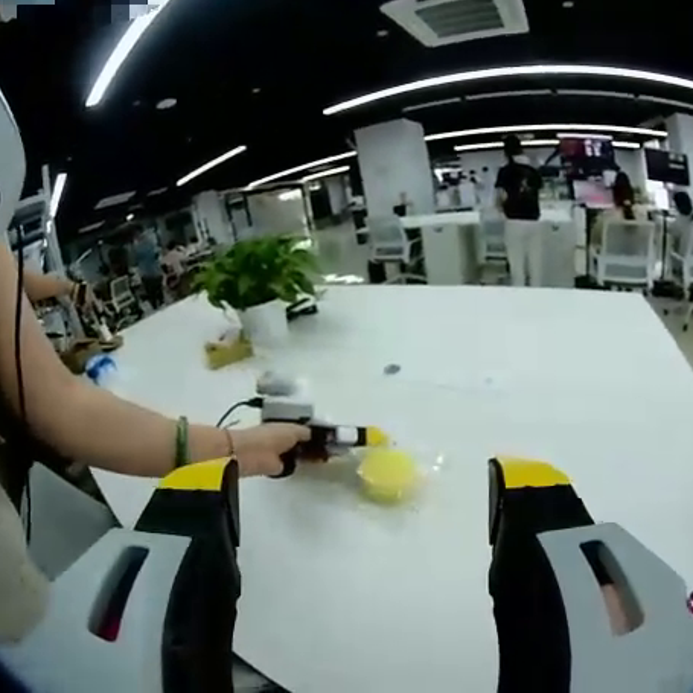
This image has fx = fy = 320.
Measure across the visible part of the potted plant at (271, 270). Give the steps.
True span ≈ 28.5 cm
Endpoints: (236, 310), (299, 239)
Apparent span = √((299 − 236)² + (310 − 239)²) = 95 px
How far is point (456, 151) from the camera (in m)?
5.525
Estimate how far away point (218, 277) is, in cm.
85.3
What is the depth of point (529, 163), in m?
2.308
